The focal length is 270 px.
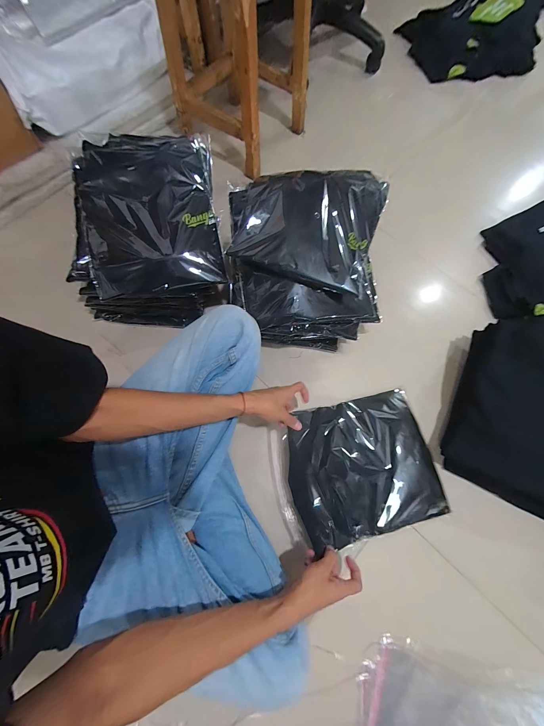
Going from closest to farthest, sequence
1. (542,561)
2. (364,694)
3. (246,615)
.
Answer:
(246,615) < (364,694) < (542,561)

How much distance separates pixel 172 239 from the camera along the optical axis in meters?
0.586

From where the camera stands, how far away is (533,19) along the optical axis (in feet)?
4.124

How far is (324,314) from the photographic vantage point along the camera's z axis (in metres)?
0.550

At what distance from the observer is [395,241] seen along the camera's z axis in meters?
0.758

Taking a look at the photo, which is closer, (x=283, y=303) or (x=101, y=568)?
(x=101, y=568)

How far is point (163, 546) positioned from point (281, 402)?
296 mm

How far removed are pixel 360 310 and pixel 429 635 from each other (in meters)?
0.628

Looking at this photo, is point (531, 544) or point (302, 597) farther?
point (531, 544)

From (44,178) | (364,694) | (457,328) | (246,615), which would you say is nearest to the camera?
(246,615)

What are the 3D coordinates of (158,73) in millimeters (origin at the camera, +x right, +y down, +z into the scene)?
(-399, -1011, 948)

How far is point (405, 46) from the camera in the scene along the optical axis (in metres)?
1.329

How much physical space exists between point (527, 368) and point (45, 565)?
2.851 ft

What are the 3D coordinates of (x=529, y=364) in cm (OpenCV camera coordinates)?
(55.8, 0.3, 58.6)

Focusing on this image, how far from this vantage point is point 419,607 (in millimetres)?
536

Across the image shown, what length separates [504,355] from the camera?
0.621 m

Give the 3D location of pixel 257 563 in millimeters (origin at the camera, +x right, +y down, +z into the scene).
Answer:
(-24, 346, 468)

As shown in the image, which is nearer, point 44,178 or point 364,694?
point 364,694

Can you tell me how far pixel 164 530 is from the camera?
436mm

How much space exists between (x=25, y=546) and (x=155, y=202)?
2.028 feet

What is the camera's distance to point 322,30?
1.188 meters

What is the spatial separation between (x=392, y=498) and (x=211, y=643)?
0.400m

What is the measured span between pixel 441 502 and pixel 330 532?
0.267 metres
